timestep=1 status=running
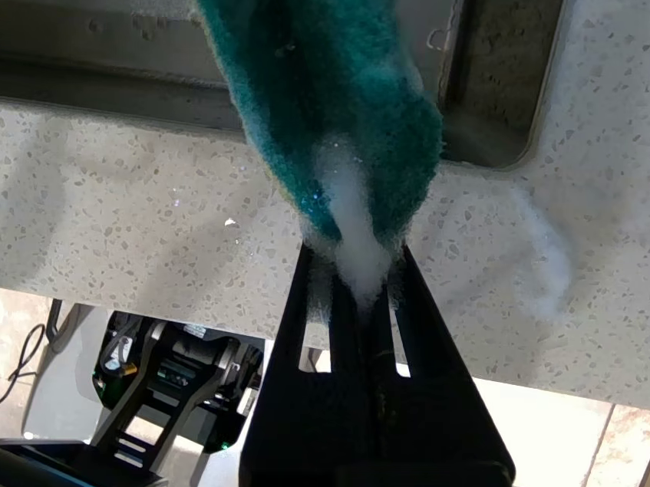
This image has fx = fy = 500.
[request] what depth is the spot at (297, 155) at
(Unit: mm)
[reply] 88
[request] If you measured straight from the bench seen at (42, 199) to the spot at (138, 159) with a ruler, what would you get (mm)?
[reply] 59
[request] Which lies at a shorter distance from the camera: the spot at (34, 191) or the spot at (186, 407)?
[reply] spot at (34, 191)
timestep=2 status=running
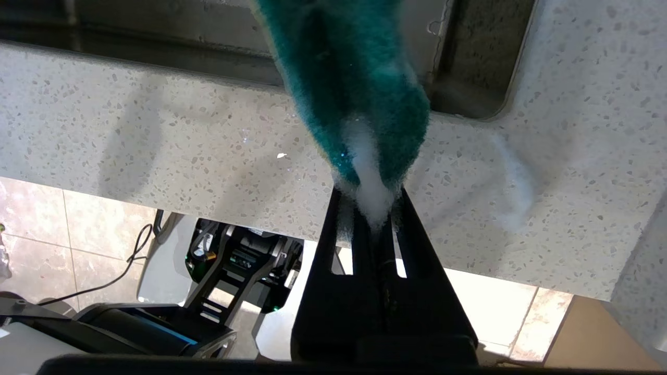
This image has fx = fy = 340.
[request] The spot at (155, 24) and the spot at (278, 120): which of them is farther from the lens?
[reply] spot at (155, 24)
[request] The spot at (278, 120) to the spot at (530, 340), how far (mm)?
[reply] 1382
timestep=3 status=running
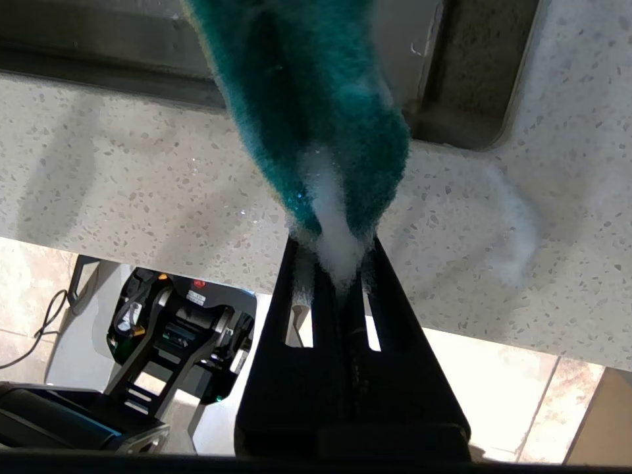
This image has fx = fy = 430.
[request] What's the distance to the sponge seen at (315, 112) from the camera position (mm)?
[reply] 87
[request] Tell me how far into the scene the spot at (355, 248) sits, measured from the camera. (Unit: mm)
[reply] 95
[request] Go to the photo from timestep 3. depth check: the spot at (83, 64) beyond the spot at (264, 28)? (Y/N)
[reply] Y
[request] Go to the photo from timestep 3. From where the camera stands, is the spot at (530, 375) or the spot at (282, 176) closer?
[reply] spot at (282, 176)
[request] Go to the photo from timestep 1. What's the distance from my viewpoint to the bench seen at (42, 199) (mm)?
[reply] 251
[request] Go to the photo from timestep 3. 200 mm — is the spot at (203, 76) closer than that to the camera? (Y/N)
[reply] N
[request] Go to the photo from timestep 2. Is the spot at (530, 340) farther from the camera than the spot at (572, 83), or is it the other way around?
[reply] spot at (530, 340)
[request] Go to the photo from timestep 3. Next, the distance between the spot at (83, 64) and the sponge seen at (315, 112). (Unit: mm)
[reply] 444
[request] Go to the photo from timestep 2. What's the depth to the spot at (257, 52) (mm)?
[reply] 417
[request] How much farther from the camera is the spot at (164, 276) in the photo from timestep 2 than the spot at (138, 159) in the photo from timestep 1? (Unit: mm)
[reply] 827
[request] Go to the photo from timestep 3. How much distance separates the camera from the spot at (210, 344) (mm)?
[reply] 1029
